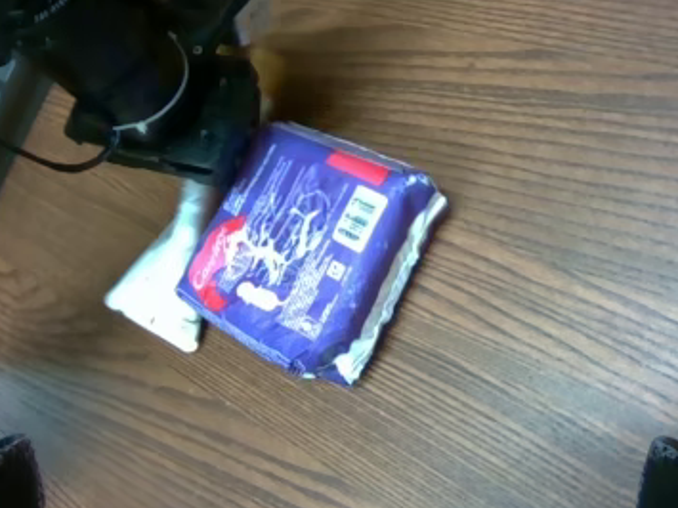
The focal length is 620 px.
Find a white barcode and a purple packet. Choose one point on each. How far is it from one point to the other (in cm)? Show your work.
White barcode: at (365, 209), depth ≈ 33.4 cm
Purple packet: at (317, 230), depth ≈ 34.5 cm
Difference in the image plane ≈ 2.8 cm
Depth difference = 34.5 − 33.4 = 1.1 cm
Straight-line distance = √(difference in the image plane² + depth difference²) = √(2.8² + 1.1²) = 3.0 cm
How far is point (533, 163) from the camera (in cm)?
35.8
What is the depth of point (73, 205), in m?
0.534
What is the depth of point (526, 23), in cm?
38.0
